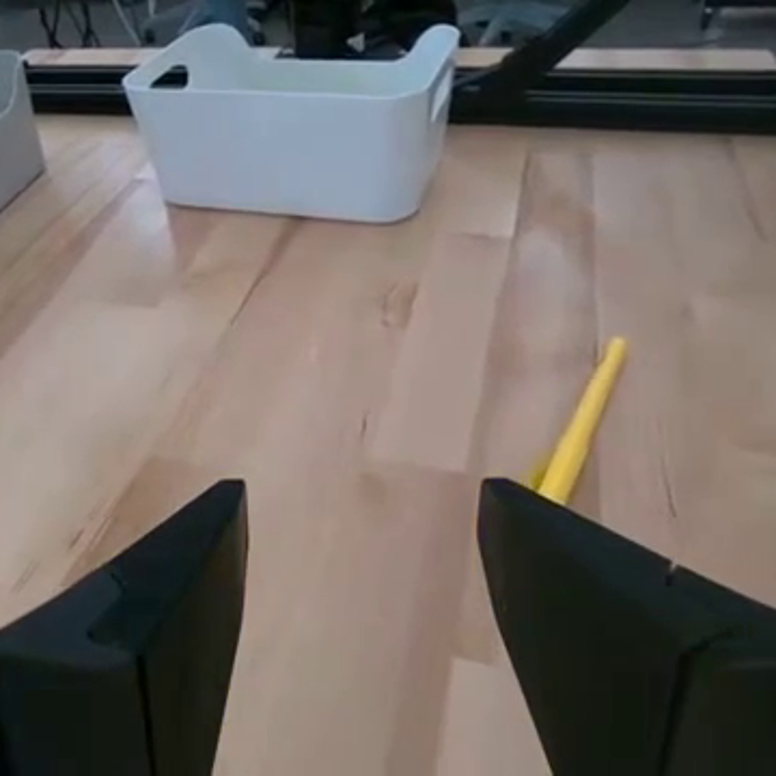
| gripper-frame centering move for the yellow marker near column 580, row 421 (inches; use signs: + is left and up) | (-4.1, -2.1) |
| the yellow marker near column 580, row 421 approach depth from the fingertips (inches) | 6.8 |
